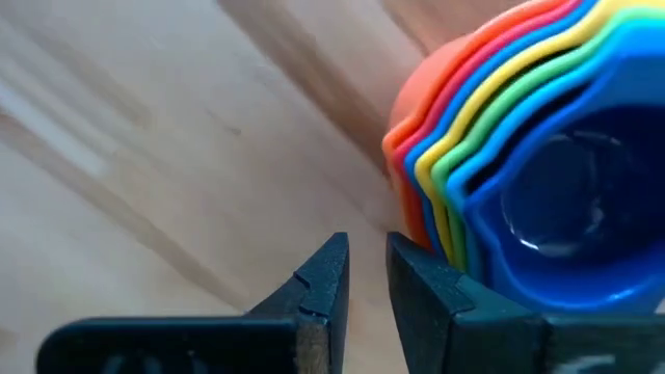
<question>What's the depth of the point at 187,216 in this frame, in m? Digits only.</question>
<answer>0.149</answer>
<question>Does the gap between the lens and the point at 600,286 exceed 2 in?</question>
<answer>yes</answer>
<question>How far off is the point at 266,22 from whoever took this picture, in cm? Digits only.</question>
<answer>12.6</answer>
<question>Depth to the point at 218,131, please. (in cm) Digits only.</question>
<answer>13.8</answer>
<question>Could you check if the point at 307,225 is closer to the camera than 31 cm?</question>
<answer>yes</answer>
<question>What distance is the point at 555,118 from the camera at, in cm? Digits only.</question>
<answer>7.1</answer>
